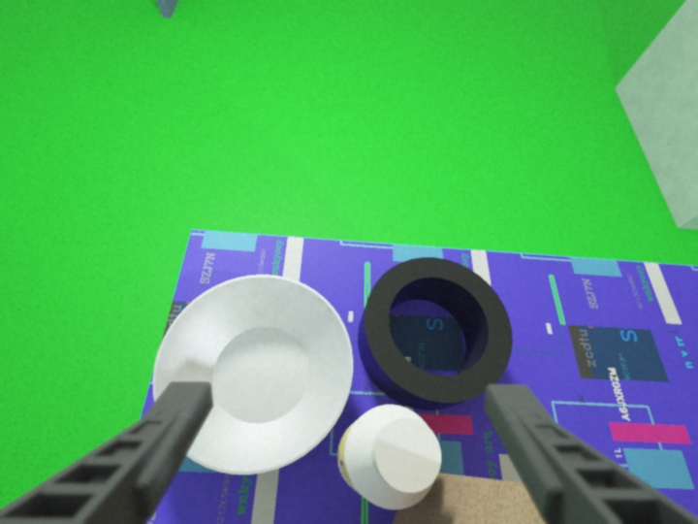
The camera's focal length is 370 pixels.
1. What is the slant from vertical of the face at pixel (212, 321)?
45 degrees
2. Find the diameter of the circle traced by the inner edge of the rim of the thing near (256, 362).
5 in
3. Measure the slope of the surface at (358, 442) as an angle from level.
64 degrees
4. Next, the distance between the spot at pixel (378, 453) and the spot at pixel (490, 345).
6 in
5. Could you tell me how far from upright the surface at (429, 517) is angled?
0 degrees
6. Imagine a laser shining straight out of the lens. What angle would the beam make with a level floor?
62 degrees
